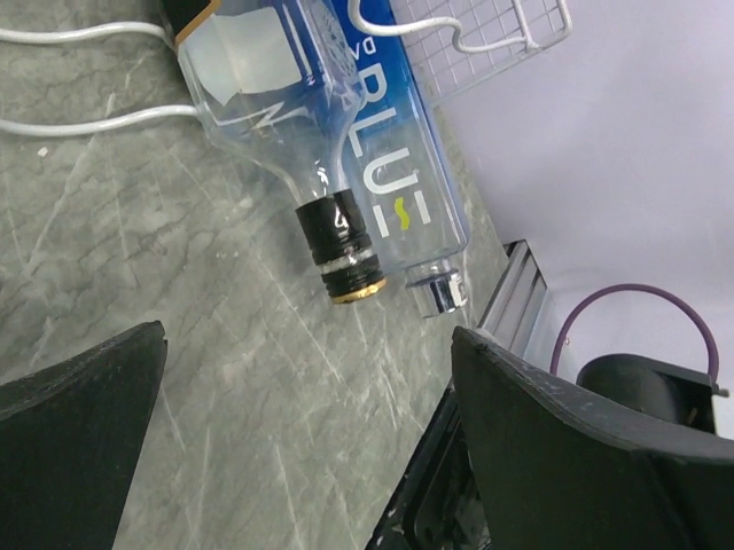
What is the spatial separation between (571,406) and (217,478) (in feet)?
0.561

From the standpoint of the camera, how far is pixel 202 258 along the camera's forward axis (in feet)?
0.759

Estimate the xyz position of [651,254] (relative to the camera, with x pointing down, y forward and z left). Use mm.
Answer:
(-21, 547, -301)

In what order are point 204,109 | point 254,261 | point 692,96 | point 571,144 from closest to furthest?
point 204,109 → point 254,261 → point 692,96 → point 571,144

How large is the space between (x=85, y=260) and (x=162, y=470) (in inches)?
3.52

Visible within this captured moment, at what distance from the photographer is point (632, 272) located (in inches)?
22.24

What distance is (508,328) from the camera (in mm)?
498

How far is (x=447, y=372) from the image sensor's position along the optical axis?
388 mm

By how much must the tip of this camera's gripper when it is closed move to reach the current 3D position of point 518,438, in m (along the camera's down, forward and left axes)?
(0.014, -0.049, -0.048)

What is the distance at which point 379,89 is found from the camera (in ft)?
0.907

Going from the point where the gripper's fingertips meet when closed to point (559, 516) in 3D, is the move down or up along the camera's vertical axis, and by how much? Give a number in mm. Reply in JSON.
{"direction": "down", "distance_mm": 21}

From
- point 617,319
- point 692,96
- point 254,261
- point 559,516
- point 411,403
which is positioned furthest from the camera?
point 617,319

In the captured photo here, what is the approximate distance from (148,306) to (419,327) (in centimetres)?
21.4

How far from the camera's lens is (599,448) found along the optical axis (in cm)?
7.1

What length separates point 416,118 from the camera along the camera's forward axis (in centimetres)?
27.6

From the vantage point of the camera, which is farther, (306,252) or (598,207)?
(598,207)

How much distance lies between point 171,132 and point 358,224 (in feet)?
0.333

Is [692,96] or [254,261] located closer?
[254,261]

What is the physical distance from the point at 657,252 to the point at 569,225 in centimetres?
9.1

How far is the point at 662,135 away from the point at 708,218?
0.095 metres

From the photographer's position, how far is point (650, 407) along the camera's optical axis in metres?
0.291

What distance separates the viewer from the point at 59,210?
0.598ft

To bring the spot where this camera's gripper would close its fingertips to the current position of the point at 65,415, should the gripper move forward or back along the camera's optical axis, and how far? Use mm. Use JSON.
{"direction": "back", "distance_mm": 59}

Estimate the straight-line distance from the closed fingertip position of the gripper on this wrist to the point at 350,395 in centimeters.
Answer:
15.4

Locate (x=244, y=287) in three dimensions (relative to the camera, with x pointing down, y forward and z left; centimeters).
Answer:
(0.6, 24.8, 6.2)

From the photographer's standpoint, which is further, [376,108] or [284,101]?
[376,108]

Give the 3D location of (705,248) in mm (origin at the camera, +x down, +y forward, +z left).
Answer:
(-27, 522, -339)
